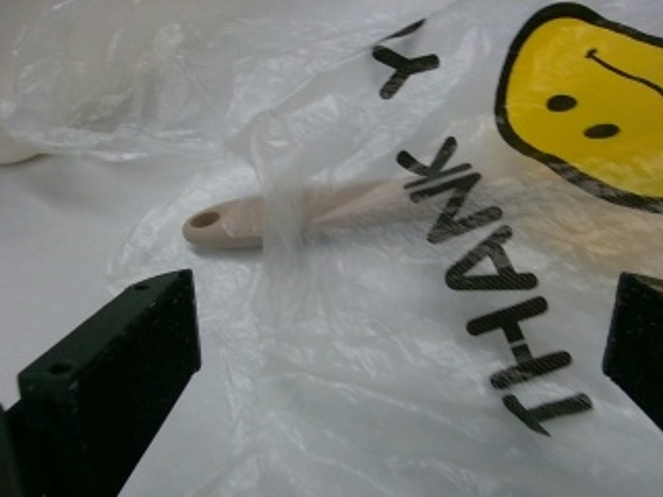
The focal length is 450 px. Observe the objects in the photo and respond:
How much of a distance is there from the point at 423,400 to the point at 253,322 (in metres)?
0.068

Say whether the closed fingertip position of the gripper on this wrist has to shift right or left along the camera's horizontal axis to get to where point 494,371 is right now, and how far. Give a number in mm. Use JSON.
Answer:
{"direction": "right", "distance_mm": 40}

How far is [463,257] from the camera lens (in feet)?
0.574

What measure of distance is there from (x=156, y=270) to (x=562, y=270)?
162 mm

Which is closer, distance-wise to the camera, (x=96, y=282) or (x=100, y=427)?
(x=100, y=427)

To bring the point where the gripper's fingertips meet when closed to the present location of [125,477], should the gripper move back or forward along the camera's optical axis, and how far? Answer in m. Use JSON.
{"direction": "back", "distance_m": 0.041}

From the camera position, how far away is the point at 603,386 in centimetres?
14.1

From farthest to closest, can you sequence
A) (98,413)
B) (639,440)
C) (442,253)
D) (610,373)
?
(442,253), (639,440), (610,373), (98,413)

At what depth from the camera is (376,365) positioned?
155 mm

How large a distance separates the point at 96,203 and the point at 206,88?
9.2 cm

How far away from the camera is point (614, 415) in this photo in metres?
0.135

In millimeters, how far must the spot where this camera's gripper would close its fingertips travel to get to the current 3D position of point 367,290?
61

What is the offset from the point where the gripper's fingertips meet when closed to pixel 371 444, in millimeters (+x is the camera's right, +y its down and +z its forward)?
(-2, 55, 28)

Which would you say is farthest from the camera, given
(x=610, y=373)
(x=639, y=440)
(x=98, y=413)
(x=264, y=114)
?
(x=264, y=114)

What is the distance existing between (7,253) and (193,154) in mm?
93

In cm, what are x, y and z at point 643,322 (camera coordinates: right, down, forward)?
(5.9, 1.4, 8.2)

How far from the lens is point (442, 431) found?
0.458 feet

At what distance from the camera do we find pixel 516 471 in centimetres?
13.0

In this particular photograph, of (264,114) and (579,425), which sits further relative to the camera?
(264,114)

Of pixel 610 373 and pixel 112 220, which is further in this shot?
pixel 112 220

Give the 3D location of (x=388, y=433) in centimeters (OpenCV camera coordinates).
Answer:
(1.8, 5.8, 14.1)

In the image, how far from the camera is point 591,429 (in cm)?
13.4

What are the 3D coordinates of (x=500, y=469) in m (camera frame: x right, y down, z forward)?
(0.050, 0.066, 0.131)

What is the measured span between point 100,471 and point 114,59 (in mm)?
238

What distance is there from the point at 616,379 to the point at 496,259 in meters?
0.086

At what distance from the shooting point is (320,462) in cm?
13.9

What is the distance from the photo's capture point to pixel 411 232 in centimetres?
18.5
